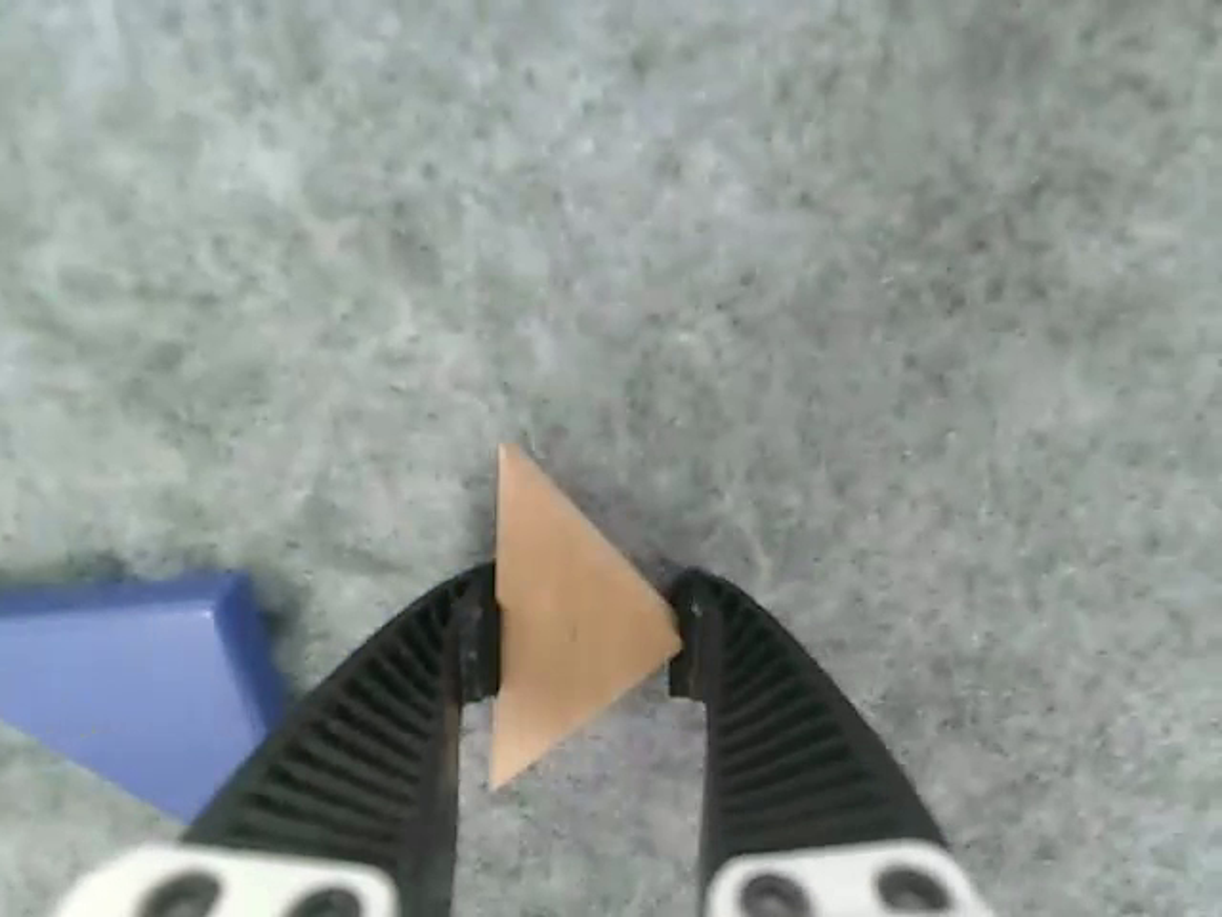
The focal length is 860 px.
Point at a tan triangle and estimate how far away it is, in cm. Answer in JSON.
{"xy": [587, 629], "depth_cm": 11.2}
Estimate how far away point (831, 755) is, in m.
0.09
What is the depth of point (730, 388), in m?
0.11
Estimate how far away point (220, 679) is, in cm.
10.8
